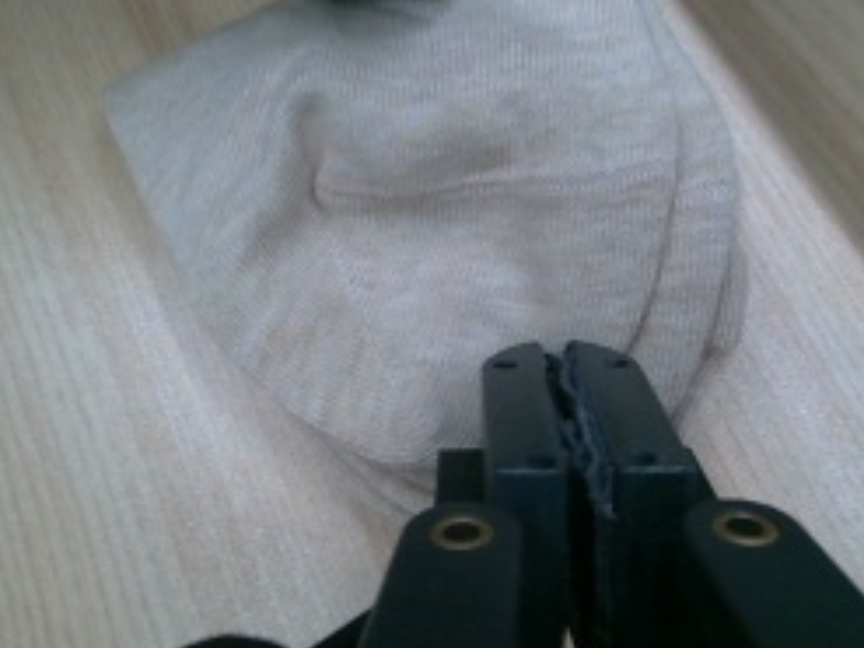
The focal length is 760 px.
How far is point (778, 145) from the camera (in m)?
0.13
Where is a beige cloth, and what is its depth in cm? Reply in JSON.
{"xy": [435, 176], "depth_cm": 9.2}
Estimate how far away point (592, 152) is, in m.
0.09
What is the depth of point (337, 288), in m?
0.10
